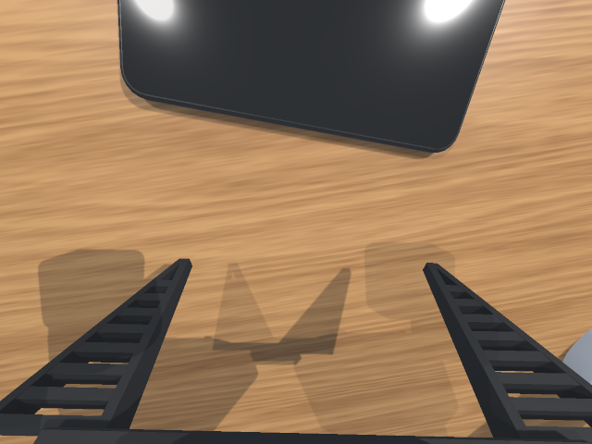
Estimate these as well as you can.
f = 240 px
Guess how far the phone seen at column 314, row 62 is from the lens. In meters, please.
0.103 meters

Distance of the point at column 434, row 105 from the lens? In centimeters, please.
11.2 centimeters

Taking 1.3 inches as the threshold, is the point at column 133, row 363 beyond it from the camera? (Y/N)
Y

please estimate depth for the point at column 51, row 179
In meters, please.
0.119 meters

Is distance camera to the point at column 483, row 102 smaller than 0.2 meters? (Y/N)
Y

